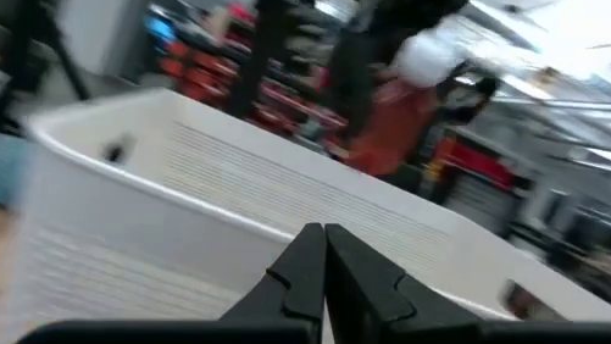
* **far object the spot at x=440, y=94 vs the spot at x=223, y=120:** The spot at x=223, y=120.
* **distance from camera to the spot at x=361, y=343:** 2.7 inches.
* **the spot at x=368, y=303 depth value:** 2.5 inches.
